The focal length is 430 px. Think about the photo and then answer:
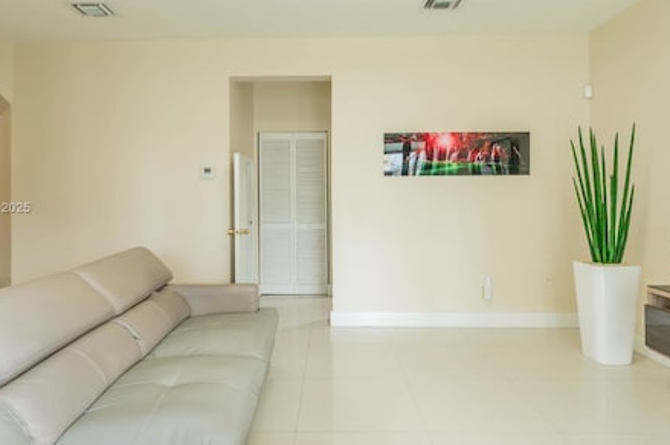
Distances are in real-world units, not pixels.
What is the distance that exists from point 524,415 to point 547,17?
3198 mm

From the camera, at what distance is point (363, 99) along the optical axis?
13.6ft

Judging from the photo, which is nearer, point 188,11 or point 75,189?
point 188,11

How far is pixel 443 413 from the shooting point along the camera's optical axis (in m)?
2.48

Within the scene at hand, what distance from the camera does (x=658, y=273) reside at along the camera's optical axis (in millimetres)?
3304

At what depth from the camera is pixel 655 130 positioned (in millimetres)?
3269

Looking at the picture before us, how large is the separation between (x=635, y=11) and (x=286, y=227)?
161 inches

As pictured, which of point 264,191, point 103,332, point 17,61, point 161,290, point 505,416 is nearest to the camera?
point 103,332

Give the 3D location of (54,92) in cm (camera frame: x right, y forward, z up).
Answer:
(-280, 412, 130)

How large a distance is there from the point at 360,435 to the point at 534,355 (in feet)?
6.06

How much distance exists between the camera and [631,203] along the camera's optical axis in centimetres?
315

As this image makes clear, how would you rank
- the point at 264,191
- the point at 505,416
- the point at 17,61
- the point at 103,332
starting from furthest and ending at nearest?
1. the point at 264,191
2. the point at 17,61
3. the point at 505,416
4. the point at 103,332

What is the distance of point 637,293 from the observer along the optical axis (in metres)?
3.27

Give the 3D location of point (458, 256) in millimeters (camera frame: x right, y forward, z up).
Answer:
(1197, 4205, -327)

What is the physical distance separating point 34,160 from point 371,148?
11.0 ft

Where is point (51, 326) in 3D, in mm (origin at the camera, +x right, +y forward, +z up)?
(-1127, 1674, -412)

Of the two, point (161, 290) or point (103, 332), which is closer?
point (103, 332)

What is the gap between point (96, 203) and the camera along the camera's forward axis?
4176 mm

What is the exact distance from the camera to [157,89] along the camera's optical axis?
414cm

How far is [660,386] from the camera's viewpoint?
2876 mm

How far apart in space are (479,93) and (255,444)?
3.57m

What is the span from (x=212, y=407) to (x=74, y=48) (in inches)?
160

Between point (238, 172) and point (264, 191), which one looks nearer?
point (238, 172)
